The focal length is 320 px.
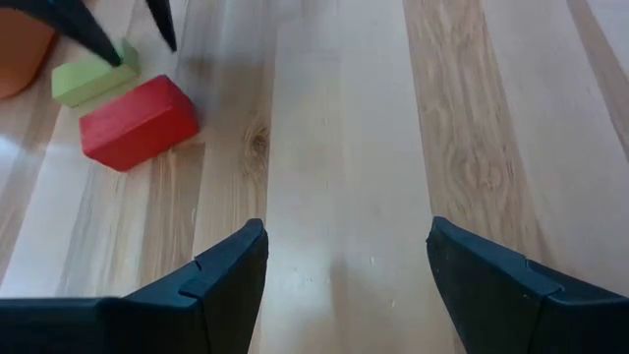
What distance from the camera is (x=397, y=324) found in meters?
0.147

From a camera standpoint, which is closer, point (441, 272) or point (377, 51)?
point (441, 272)

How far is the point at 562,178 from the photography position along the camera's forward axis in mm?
153

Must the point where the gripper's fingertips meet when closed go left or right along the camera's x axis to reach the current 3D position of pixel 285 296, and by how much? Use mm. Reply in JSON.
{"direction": "left", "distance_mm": 26}

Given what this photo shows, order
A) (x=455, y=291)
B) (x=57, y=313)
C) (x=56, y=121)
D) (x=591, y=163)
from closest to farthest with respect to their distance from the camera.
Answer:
(x=57, y=313) → (x=455, y=291) → (x=591, y=163) → (x=56, y=121)

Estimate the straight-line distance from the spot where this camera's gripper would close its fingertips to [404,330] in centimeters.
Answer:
6.8

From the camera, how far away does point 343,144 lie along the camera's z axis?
0.184m

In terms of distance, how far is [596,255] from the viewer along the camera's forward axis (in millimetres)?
140

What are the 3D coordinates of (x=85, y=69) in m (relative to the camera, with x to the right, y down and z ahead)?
(-0.174, -0.083, 0.236)

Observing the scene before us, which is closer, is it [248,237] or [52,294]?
[248,237]

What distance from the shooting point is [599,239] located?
0.141 meters

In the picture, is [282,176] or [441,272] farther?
[282,176]

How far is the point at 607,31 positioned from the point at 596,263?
0.129 metres

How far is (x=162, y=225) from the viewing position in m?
0.191

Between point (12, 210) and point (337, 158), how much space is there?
23.0 centimetres

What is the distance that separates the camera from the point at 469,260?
0.080 meters

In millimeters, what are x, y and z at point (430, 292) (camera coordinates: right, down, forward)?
(53, 53, 148)

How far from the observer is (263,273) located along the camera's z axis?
3.87 inches

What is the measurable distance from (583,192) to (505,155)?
0.121ft

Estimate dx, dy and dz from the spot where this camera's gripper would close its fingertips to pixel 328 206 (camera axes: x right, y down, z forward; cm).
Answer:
(-0.4, -0.4, 6.4)

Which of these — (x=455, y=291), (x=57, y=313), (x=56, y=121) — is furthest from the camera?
(x=56, y=121)

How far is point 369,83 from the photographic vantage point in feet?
0.639

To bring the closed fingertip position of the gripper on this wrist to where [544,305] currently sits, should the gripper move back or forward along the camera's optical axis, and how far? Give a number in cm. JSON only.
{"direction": "back", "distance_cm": 5.2}

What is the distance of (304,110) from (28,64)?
0.786 feet

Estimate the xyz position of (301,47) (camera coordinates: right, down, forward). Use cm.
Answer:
(-1.1, -9.0, 21.7)

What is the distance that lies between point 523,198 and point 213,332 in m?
0.153

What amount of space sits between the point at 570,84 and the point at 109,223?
11.02 inches
